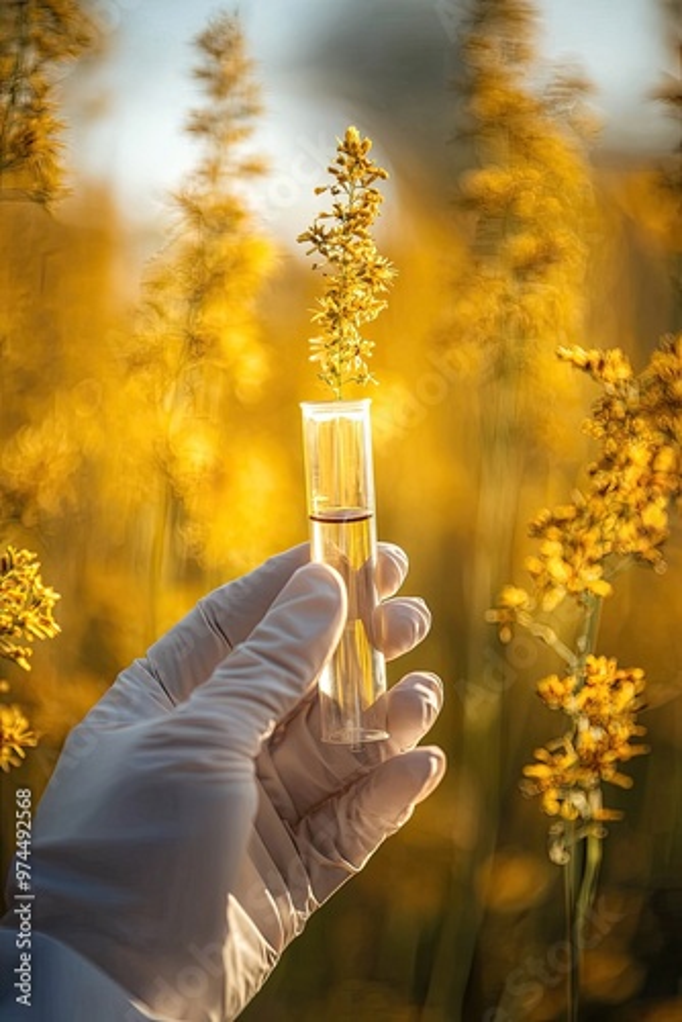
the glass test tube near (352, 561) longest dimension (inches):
4.0
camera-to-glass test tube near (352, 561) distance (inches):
23.5
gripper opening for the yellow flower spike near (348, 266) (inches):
1.0
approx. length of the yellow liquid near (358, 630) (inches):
2.8
